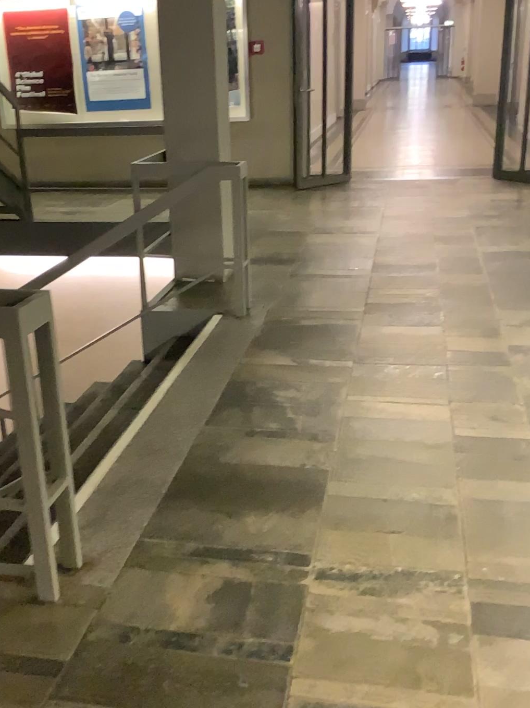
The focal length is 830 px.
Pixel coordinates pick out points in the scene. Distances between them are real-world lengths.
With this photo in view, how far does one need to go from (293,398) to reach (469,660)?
1.86 meters

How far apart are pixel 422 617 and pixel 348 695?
0.39 m

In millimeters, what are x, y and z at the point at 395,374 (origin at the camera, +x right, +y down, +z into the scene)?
(640, 103, 4136)

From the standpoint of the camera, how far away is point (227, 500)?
3.00 meters

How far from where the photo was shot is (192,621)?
2338 mm

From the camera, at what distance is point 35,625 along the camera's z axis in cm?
231

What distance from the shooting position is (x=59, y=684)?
2087 mm

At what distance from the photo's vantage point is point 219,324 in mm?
4958

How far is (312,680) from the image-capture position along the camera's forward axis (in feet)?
6.89

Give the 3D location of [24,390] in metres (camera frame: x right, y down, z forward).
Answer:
(-0.68, 0.10, 2.32)

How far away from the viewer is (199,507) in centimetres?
295

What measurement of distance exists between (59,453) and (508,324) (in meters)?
3.11

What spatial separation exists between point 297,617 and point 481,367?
7.23 ft

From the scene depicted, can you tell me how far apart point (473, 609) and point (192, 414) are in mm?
1721

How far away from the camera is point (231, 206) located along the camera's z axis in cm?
490

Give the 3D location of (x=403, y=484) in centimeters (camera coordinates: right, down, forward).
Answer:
(51, 48, 309)

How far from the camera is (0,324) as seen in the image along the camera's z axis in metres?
2.24
